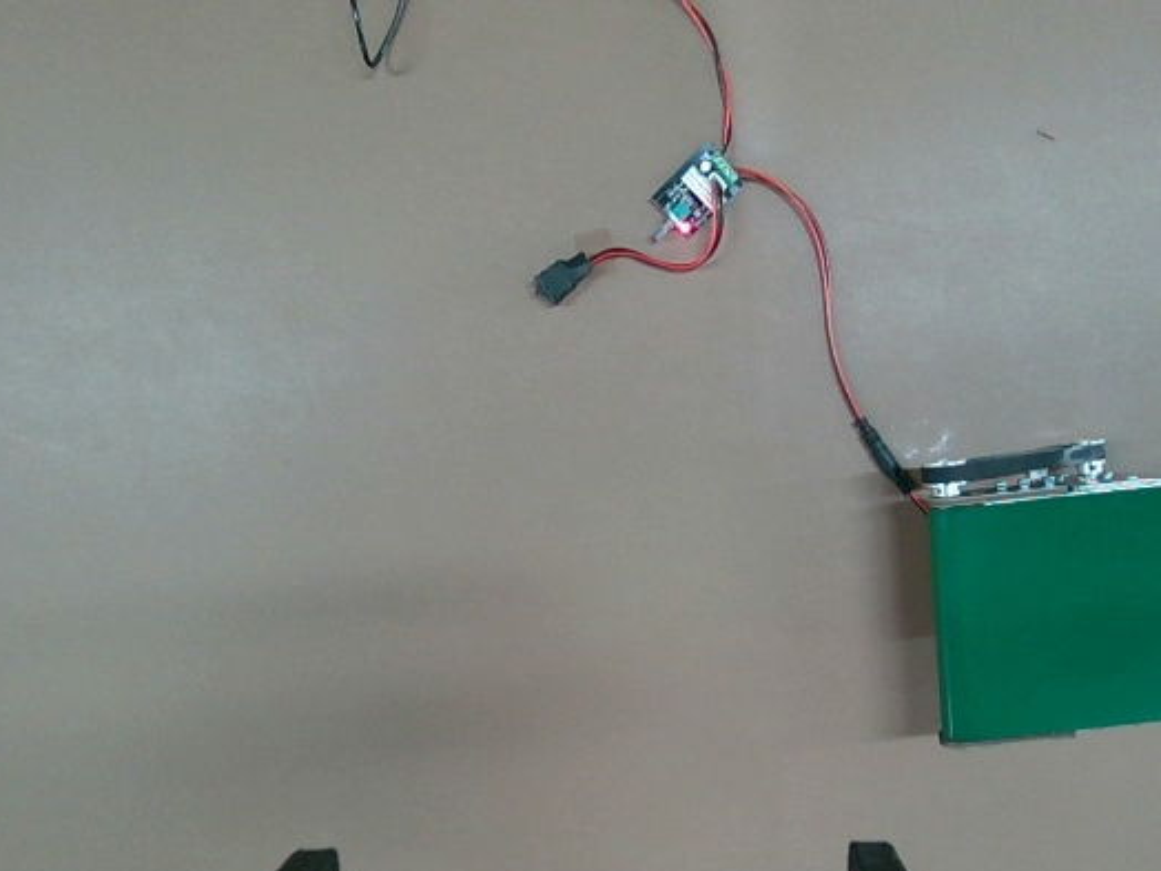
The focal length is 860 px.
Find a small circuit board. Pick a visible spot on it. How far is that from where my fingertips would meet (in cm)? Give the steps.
Where the fingertips would meet: at (600, 866), depth ≈ 16.4 cm
Small circuit board: at (707, 182), depth ≈ 54.0 cm
Forward = object depth − fingertip depth = 54.0 − 16.4 = 37.6 cm
Right of the fingertips ≈ 4.4 cm
Down from the fingertips ≈ -28.8 cm
Straight-line distance = √(forward² + right² + down²) = √(37.6² + 4.4² + (-28.8)²) = 47.6 cm
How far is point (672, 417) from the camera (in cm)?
57.6
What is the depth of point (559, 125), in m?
0.546
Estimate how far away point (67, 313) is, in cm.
57.2
